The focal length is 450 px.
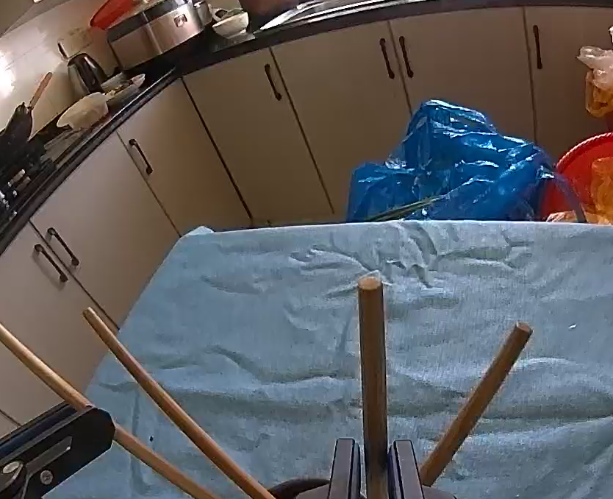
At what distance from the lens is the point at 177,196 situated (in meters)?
1.44

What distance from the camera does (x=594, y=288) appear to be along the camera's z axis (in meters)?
0.32

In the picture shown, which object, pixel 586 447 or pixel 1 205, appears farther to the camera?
pixel 1 205

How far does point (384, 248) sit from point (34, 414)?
948mm

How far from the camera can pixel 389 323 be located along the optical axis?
37.0 cm

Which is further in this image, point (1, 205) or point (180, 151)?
point (180, 151)

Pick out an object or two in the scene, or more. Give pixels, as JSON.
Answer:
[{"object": "holder", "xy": [290, 490]}, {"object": "blue bag", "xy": [450, 166]}, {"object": "upright chopstick", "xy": [373, 358]}]

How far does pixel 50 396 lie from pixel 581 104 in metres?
1.60

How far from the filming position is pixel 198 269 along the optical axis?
1.723 ft

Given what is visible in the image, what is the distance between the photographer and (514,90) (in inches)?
44.21

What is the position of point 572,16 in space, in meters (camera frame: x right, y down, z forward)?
(0.643, -0.646, 0.914)

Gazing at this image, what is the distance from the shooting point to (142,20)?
1285mm

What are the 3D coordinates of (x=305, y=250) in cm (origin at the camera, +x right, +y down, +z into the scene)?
(-0.1, 0.1, 47.9)

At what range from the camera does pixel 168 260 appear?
56.8cm

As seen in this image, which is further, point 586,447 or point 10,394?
point 10,394

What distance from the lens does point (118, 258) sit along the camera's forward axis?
1.21 meters

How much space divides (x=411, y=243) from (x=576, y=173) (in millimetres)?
436

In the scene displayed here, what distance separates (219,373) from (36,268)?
2.668 feet
